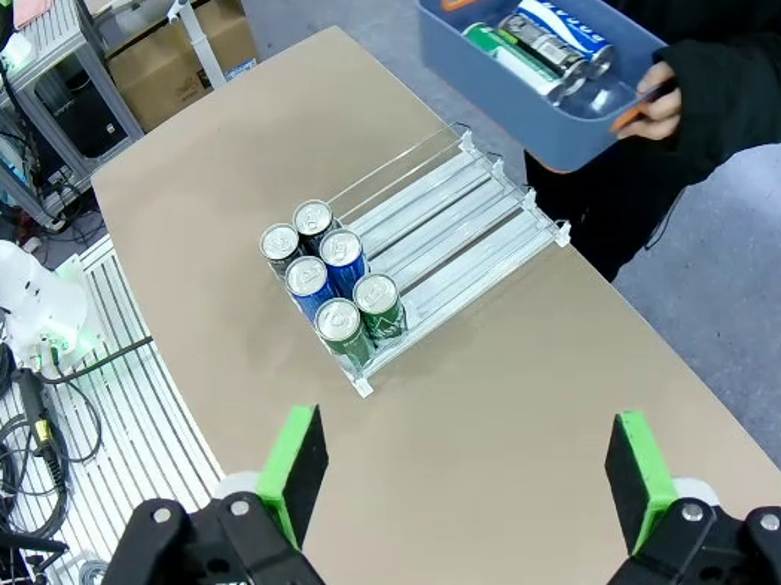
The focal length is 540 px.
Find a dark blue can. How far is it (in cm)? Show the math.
Position in the image: (341, 247)
Opposite edges: (328, 270), (363, 255)
Apparent size = √((363 - 328)² + (270 - 255)²) = 38 px
Actual size ≈ 4.7 cm
Depth = focal length · actual size / apparent size = 540 · 4.7 / 38 = 66.8 cm
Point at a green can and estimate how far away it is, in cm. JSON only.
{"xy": [499, 46], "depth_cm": 59.7}
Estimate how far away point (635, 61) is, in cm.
59.9
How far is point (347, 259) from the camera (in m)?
0.627
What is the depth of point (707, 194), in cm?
191.3
